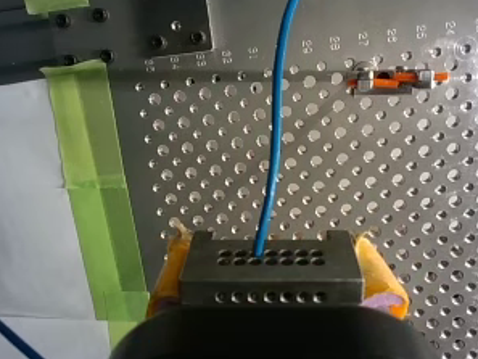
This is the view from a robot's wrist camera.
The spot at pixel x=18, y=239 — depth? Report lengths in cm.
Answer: 42.6 centimeters, roughly.
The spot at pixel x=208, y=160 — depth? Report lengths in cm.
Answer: 38.3 centimeters, roughly.
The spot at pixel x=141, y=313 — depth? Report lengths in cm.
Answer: 42.2 centimeters, roughly.
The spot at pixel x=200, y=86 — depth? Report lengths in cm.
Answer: 37.2 centimeters, roughly.
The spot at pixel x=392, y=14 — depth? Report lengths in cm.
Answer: 33.9 centimeters, roughly.
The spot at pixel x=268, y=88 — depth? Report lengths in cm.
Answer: 36.3 centimeters, roughly.
